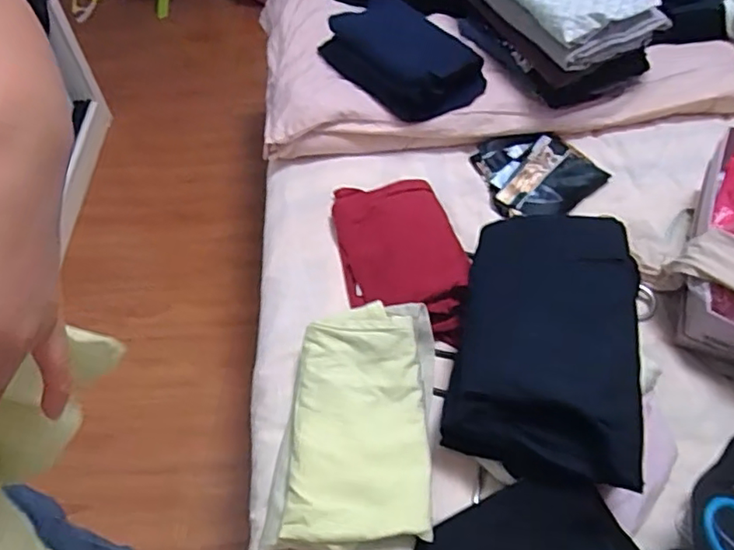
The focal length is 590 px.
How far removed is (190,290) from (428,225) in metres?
0.81

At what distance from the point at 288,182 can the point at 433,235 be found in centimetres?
29.4

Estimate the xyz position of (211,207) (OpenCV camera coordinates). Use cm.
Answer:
(-42.7, -18.8, 161.6)

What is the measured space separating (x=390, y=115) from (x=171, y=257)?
79.6 cm

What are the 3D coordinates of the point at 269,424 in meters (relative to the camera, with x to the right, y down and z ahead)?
(-0.119, 0.182, 0.714)

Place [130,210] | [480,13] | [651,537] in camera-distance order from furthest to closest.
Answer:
[130,210]
[480,13]
[651,537]

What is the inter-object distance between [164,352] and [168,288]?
0.624 feet

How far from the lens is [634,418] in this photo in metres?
0.56

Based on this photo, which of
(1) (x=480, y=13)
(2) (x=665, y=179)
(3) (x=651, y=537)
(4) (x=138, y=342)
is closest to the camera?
(3) (x=651, y=537)

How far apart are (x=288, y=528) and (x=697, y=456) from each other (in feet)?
1.53

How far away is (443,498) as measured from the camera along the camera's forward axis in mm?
646

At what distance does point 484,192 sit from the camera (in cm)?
93.1

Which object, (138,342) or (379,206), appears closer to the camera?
(379,206)

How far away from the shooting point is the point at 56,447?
36.9 centimetres

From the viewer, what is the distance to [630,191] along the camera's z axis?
3.067 ft

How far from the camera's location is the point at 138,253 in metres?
1.53

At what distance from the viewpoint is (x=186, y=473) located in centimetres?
113.6

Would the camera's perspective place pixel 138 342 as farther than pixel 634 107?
Yes

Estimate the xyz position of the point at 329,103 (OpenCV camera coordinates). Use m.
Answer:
(-0.062, -0.281, 0.960)

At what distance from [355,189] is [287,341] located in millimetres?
272

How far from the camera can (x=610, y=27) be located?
2.936 ft

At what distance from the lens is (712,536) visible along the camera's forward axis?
42.3 cm
